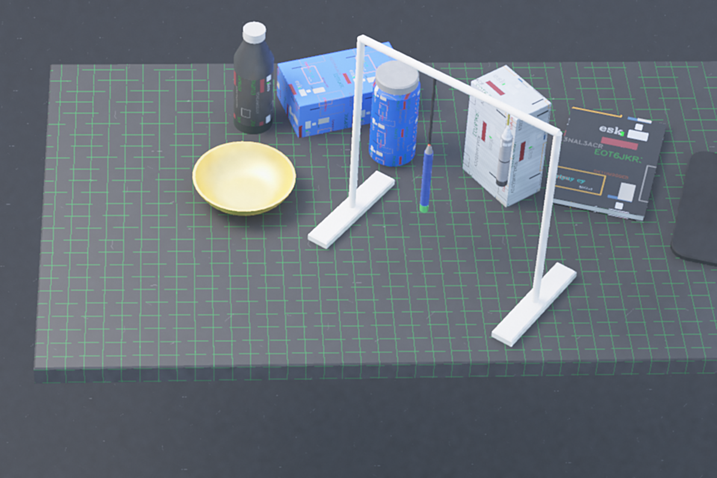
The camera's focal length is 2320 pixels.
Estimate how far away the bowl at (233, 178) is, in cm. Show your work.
Real size ≈ 13.7 cm
Endpoints: (193, 178), (294, 178)
Size in the image = 294 − 193 = 101 px
Depth = focal length × real size ÷ size in the image = 2320 × 13.7 ÷ 101 = 314.7 cm
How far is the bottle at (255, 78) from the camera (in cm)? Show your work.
Real size ≈ 5.3 cm
Endpoints: (234, 78), (272, 78)
Size in the image = 272 − 234 = 38 px
Depth = focal length × real size ÷ size in the image = 2320 × 5.3 ÷ 38 = 323.6 cm
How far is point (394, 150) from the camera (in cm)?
318.8
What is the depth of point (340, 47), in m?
4.52
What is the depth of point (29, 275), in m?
4.04
